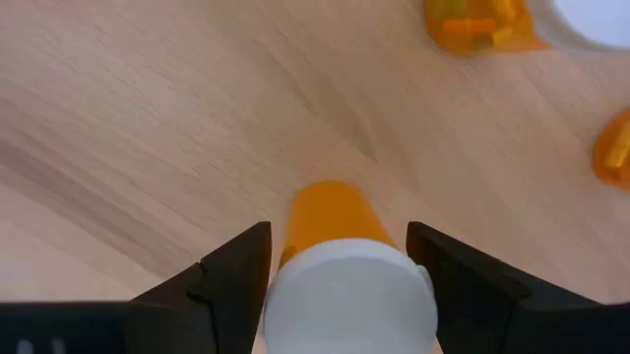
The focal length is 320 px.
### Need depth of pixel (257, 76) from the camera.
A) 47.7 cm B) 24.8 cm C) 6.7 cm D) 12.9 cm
D) 12.9 cm

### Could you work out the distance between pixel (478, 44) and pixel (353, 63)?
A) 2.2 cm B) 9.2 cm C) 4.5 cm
C) 4.5 cm

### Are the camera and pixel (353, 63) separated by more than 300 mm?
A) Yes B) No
B) No

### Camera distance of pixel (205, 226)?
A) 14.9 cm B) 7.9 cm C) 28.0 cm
A) 14.9 cm

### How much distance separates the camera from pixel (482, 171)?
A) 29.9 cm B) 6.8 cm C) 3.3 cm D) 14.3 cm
D) 14.3 cm

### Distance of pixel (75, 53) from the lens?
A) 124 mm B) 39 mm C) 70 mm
A) 124 mm

